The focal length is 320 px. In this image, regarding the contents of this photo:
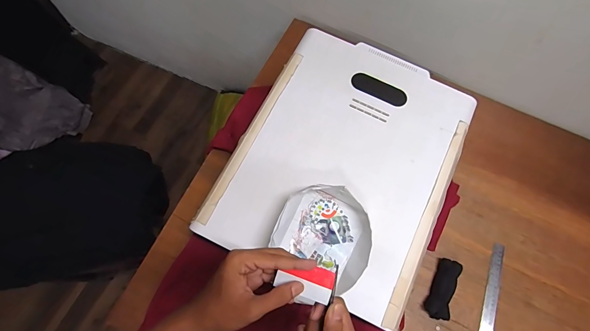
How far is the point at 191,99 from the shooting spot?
1736mm

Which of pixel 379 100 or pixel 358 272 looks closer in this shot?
pixel 358 272

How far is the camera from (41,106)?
68.77 inches

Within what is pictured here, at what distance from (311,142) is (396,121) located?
0.18m

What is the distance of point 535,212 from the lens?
0.76 m

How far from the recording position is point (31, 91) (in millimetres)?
1700

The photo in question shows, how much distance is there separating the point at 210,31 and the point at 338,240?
1.54 metres

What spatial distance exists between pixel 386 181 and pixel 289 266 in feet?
1.03

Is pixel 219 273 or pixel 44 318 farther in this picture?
pixel 44 318

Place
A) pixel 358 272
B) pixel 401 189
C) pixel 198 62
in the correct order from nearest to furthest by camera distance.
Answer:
1. pixel 358 272
2. pixel 401 189
3. pixel 198 62

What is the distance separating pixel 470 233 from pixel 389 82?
406mm

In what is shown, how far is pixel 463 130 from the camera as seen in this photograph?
25.36 inches

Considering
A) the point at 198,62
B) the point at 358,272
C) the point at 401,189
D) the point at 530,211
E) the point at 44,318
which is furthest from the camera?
the point at 198,62

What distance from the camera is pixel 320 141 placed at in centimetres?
62.5

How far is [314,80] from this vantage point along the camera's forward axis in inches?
26.45

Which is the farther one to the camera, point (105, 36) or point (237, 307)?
point (105, 36)

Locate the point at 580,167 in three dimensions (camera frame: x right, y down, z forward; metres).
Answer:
(0.726, 0.006, 0.790)

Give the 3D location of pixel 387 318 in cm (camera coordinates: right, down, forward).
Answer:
(15.6, 26.0, 53.4)

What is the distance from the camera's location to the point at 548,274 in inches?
28.13

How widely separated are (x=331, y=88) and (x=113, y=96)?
149.4cm

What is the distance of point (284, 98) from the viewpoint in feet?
2.17

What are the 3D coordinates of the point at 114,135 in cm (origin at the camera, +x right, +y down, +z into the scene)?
(-91.4, -15.1, 164.7)

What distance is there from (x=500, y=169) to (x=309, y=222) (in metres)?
0.55
